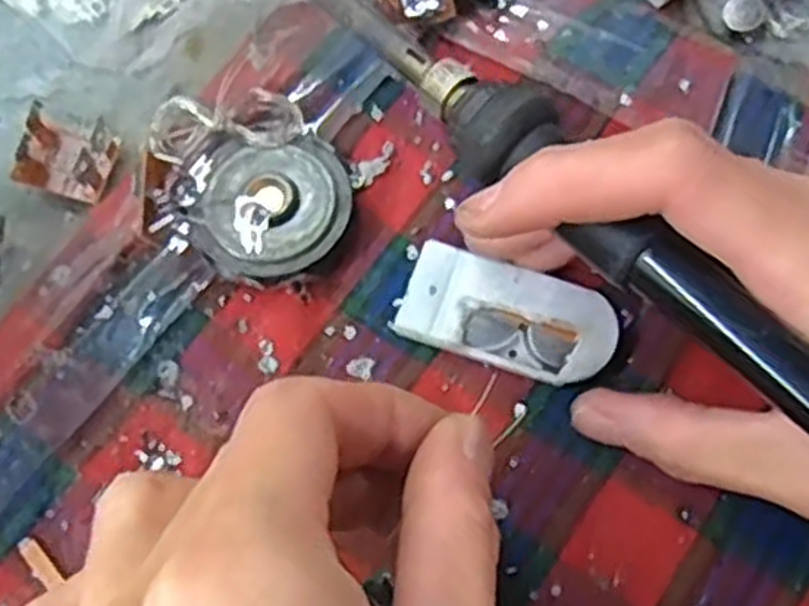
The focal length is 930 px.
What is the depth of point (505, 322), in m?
0.22
